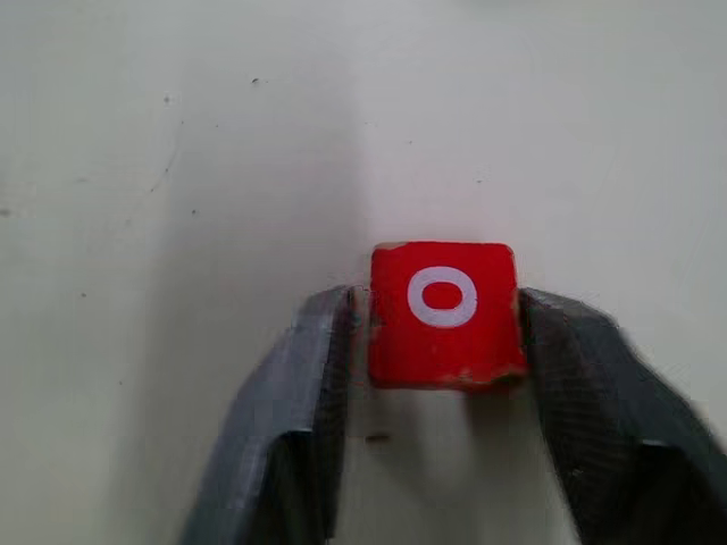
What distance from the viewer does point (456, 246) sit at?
0.103 meters

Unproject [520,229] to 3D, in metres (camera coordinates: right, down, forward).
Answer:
(0.041, -0.011, 0.113)

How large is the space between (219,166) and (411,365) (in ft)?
0.245

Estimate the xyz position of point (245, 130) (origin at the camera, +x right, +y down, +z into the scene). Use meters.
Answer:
(-0.032, -0.040, 0.127)

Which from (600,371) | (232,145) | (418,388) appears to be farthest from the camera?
(232,145)

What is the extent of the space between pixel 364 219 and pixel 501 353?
47 millimetres

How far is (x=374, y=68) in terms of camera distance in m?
0.136

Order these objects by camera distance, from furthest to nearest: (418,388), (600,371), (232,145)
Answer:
(232,145)
(418,388)
(600,371)

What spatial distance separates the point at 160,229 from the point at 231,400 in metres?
0.049

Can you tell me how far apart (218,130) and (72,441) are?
0.281 ft

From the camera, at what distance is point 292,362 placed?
7.3 cm

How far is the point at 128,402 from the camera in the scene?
0.320 feet

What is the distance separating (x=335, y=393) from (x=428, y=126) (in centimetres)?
8.2

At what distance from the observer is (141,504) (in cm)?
8.9

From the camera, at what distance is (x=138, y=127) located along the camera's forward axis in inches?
4.98

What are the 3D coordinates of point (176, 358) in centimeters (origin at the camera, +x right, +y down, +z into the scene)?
(-4.1, 2.0, 10.2)

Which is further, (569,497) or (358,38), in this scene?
(358,38)

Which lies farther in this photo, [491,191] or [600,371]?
[491,191]

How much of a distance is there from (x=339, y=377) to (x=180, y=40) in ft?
0.386

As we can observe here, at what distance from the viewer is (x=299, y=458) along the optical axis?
0.211 feet

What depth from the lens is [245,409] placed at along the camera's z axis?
6.5 centimetres

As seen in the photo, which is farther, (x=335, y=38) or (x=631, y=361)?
(x=335, y=38)

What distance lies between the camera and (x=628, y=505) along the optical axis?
63mm
